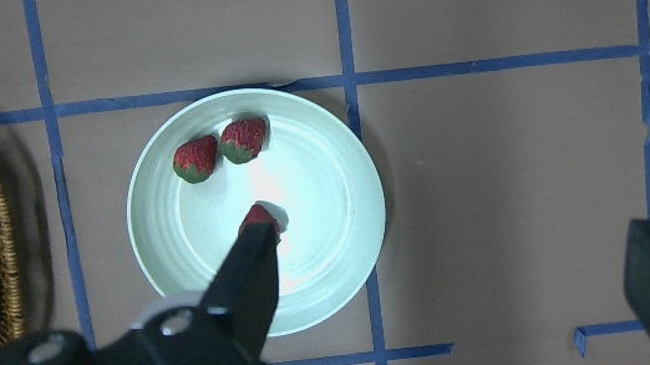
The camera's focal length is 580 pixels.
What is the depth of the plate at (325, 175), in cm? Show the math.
True span ≈ 19.9 cm
Edge pixels: (137, 160), (379, 251)
Apparent span = √((379 − 137)² + (251 − 160)²) = 259 px
Distance from the camera = focal length × true span / apparent span = 580 × 19.9 / 259 = 44.6 cm
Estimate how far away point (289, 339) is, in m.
0.490
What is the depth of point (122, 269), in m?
0.479
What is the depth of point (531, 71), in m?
0.471
